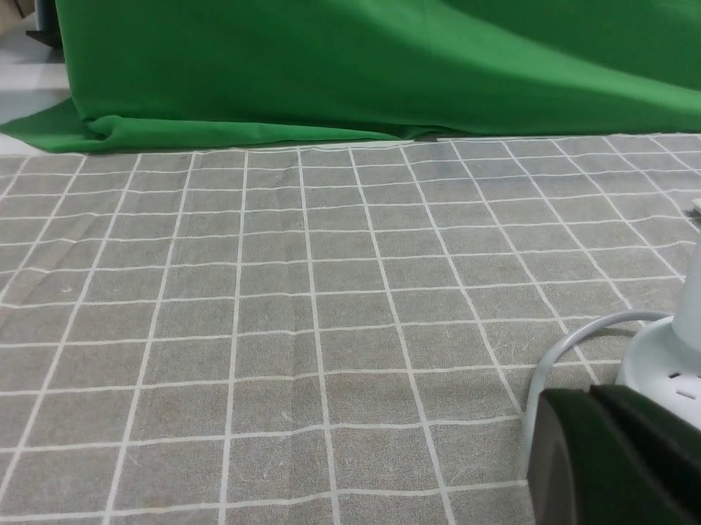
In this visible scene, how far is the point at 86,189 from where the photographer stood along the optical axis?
0.551 metres

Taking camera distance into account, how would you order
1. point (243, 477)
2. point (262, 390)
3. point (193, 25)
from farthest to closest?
point (193, 25) > point (262, 390) > point (243, 477)

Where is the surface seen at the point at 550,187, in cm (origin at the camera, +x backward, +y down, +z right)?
(-54.9, -6.2, 16.5)

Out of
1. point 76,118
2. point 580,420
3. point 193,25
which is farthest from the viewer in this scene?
point 76,118

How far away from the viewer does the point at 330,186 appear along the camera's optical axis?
554 millimetres

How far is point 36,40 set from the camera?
0.902 m

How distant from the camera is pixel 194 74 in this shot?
22.71 inches

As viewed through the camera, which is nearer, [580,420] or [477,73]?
[580,420]

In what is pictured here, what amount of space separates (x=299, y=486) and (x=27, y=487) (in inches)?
4.89

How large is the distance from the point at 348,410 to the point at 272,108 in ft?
1.141

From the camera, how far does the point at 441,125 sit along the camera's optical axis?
2.047ft

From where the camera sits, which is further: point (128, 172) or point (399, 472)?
point (128, 172)

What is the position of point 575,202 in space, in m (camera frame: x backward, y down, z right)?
(-0.528, -0.048, 0.178)

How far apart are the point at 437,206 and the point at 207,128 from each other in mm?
230

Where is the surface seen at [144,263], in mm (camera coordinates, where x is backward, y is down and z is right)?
(-457, 1, -144)

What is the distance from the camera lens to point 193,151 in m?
0.617

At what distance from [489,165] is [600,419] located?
0.503m

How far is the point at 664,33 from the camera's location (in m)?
0.610

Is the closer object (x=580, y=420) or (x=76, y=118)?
(x=580, y=420)

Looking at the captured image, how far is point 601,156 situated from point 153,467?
1.550 feet

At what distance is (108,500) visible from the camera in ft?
0.961

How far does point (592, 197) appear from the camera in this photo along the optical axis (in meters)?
0.535

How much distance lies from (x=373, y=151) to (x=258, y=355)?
294 mm
